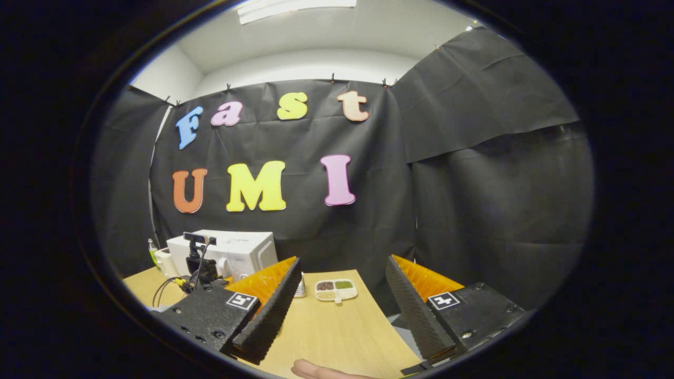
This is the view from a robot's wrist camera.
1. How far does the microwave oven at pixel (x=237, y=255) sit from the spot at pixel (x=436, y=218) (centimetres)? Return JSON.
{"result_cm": 89.7}
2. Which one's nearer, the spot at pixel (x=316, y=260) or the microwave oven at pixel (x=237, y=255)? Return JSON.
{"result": "microwave oven at pixel (x=237, y=255)"}
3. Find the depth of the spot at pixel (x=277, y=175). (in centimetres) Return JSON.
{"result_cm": 90.4}
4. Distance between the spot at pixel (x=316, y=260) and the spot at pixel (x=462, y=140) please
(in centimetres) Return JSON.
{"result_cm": 101.7}
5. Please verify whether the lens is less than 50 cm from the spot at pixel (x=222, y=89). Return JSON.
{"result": false}
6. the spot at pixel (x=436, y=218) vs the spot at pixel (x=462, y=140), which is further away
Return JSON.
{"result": "spot at pixel (x=436, y=218)"}
